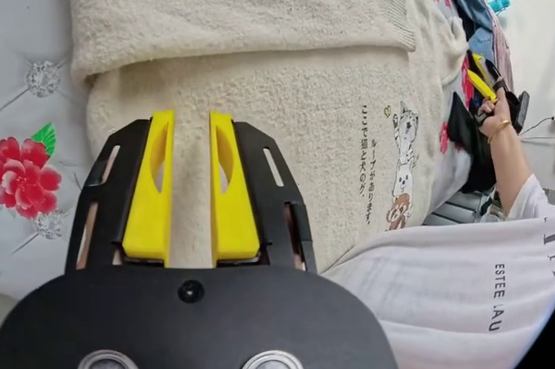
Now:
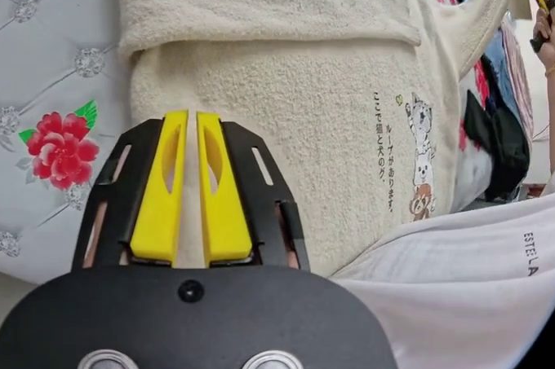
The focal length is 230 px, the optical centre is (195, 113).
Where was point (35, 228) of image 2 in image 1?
[9, 254]
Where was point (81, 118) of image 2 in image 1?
[39, 144]
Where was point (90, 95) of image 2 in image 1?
[46, 118]
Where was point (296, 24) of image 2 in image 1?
[284, 31]
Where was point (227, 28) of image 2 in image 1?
[202, 41]
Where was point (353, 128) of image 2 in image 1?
[337, 146]
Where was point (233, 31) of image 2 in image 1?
[210, 44]
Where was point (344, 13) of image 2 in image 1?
[339, 17]
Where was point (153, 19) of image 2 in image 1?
[110, 36]
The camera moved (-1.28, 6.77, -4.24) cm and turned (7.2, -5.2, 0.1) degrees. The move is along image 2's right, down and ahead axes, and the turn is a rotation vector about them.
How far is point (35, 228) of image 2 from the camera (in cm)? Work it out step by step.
Match in image 1: (9, 254)
Lens distortion: too large to triangulate
Depth by eye: about 27.6 cm
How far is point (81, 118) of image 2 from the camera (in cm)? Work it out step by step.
Match in image 1: (39, 144)
Lens distortion: too large to triangulate
Depth by eye: about 31.3 cm
